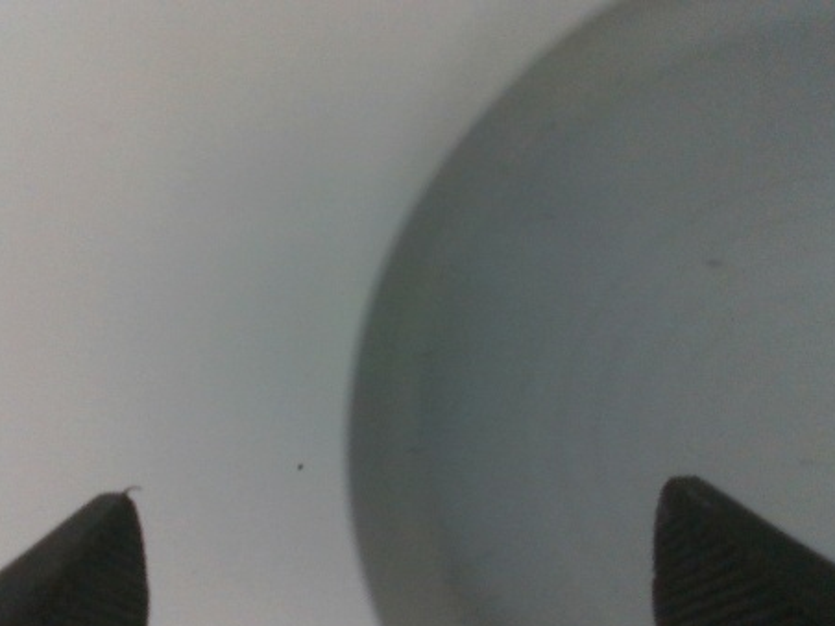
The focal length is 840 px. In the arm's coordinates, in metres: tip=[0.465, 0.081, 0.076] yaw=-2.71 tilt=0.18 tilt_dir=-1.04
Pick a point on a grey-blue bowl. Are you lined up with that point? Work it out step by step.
Grey-blue bowl: at (669, 277)
Going straight down, the gripper lands at: (397, 433)
Error right in the image ≈ 0.054 m
Error up in the image ≈ 0.031 m
Image right, in the arm's axes = (cos(yaw), sin(yaw)) = (cos(-2.71), sin(-2.71)) = (-0.908, -0.418)
Image up, in the arm's axes = (-sin(yaw), cos(yaw)) = (0.418, -0.908)
Move = error right × image right + error up × image up = 0.054 × (-0.908, -0.418) + 0.031 × (0.418, -0.908) = (-0.036, -0.051) m
New position = tip + move = (0.465, 0.081) + (-0.036, -0.051) = (0.429, 0.030) m
Length of the move = √((-0.036)² + (-0.051)²) = 0.062 m
Lined up (within 0.02 m)? 0.062 ≥ 0.02, so no
